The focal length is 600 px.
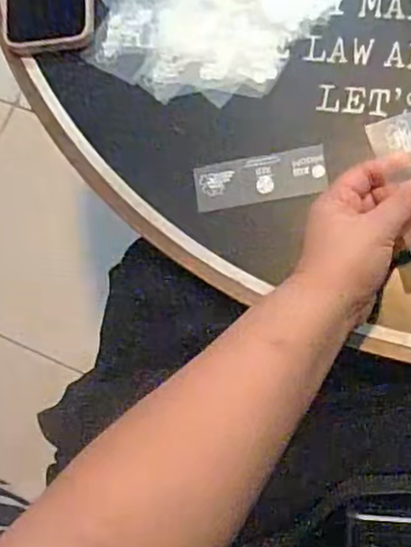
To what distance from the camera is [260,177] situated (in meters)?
0.491

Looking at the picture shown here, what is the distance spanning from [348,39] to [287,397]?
0.306m

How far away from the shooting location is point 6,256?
4.725ft

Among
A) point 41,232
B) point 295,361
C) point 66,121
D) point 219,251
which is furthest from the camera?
point 41,232

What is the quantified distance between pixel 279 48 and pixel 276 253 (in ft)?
0.561

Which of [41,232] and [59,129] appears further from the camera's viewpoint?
[41,232]

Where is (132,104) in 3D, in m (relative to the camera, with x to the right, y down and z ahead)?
(-0.053, -0.132, 0.535)

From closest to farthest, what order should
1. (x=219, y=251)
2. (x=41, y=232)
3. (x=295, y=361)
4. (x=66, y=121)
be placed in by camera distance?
(x=295, y=361), (x=219, y=251), (x=66, y=121), (x=41, y=232)

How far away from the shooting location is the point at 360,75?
49.2 cm

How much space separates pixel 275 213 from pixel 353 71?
0.129 metres

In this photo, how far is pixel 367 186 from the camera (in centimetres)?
42.2

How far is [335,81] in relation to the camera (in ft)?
1.624

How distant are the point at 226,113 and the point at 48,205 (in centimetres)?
106.7

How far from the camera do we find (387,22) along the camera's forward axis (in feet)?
1.643

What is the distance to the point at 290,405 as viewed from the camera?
1.170 feet

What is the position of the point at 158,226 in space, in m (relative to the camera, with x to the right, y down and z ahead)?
(-0.033, -0.033, 0.497)

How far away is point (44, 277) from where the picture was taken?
1520 mm

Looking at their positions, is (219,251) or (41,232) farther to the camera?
(41,232)

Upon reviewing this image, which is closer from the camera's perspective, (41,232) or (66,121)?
(66,121)

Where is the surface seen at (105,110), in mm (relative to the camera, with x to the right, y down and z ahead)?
(-76, -127, 541)

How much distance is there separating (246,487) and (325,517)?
0.050 metres

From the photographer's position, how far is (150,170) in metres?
0.513

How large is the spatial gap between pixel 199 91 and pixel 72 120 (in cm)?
10.7
